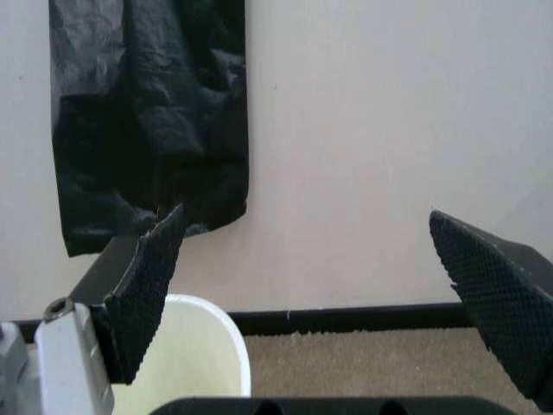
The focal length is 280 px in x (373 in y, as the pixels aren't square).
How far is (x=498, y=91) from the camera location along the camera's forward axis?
510mm

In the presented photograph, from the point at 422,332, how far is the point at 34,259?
3.078ft

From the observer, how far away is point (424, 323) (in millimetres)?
661

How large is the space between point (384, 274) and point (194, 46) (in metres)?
0.53

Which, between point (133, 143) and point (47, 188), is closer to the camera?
point (133, 143)

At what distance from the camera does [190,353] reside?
39.5 cm

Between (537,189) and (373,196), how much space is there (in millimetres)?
326

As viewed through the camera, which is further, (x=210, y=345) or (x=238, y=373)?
(x=210, y=345)

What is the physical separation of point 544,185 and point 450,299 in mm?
252

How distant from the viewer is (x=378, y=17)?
486 mm

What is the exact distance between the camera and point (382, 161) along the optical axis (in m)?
0.56

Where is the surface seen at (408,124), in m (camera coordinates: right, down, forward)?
(0.259, -0.123, 0.536)

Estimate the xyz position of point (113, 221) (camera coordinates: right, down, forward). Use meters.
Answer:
(-0.264, 0.014, 0.460)

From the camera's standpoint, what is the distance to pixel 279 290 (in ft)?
2.17

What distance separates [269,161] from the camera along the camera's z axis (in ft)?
1.87

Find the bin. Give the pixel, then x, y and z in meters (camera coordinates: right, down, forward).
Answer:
(207, 346), at (-0.090, 0.139, 0.380)

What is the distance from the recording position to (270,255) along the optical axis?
63.5cm

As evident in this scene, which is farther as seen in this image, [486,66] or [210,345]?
[486,66]
